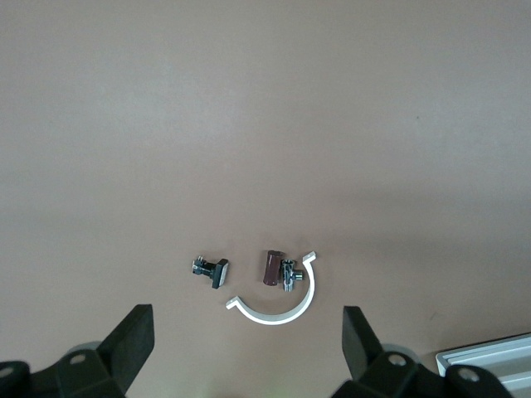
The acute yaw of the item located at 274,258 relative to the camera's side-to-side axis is 80°.
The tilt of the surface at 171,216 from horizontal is 0°.
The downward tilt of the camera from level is 80°.
